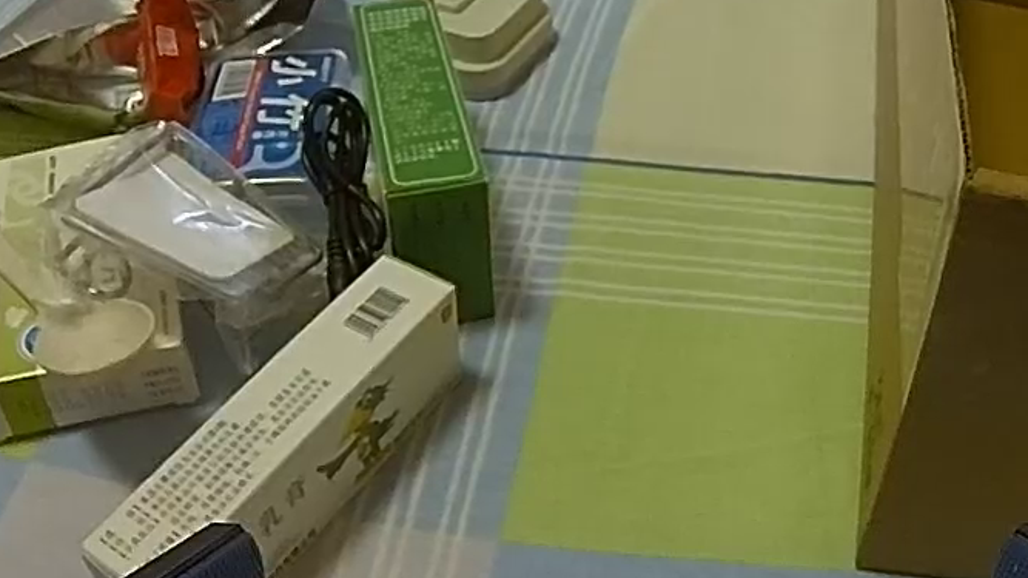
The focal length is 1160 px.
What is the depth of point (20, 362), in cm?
30.1
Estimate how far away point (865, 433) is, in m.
0.333
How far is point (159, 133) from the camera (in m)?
0.356
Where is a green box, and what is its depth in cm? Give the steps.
Position in the image: (429, 159)
Endpoints: (375, 170), (476, 151)
Size in pixels = √((476 − 375)² + (170 − 151)²) = 103 px
True size ≈ 3.0 cm
Depth = focal length × true size ÷ size in pixels = 1160 × 3.0 ÷ 103 = 33.8 cm
